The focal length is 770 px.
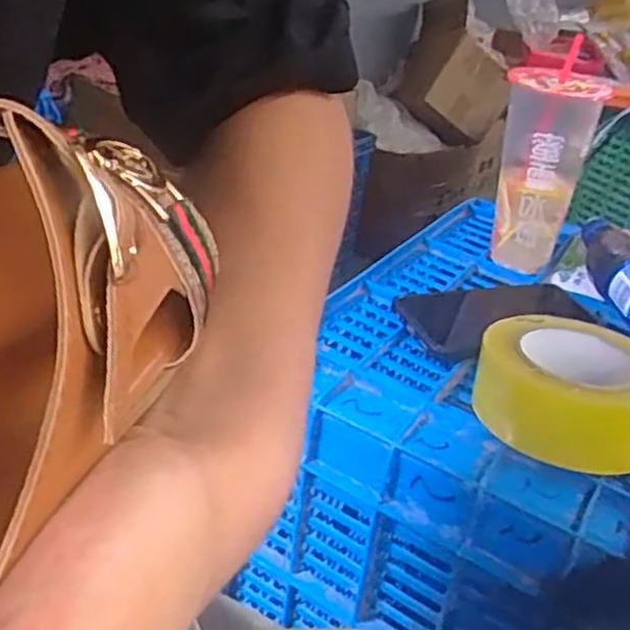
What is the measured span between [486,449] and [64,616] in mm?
391

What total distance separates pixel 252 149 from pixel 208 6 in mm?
55

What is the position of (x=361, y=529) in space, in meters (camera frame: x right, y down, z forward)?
(0.032, 0.143, 0.531)

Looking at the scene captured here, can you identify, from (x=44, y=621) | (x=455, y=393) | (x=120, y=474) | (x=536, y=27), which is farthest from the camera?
(x=536, y=27)

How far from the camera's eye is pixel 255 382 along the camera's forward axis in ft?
0.729

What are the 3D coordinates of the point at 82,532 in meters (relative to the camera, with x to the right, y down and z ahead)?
(-0.043, 0.040, 0.147)

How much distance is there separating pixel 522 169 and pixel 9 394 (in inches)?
23.25

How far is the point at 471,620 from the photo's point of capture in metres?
0.502

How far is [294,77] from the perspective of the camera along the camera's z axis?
0.977 feet

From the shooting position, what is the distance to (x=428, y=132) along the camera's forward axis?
227.7cm

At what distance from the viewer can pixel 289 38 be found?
0.288 metres

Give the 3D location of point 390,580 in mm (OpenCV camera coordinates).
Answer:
(52, 178, 536)

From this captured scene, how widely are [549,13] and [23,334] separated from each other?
1.521m

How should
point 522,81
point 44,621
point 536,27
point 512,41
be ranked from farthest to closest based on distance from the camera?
point 512,41 > point 536,27 > point 522,81 > point 44,621

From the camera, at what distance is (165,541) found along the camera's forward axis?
0.159 meters

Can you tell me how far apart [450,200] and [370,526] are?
6.199ft

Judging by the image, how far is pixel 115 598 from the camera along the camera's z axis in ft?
0.471

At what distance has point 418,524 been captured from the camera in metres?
0.502

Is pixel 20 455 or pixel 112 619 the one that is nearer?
pixel 112 619

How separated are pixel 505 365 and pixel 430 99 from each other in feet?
6.231

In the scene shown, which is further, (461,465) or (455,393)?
(455,393)

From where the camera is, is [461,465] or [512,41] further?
[512,41]

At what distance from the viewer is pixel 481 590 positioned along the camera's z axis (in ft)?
1.607
